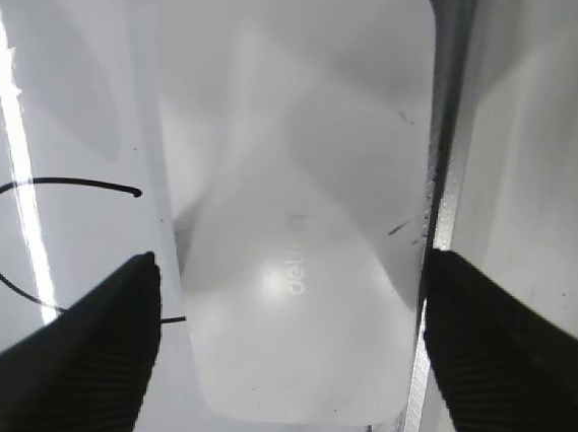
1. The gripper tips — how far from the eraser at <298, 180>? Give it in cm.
2.7 cm
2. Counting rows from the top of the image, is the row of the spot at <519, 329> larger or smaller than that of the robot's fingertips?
larger
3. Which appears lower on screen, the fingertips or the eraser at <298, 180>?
the fingertips
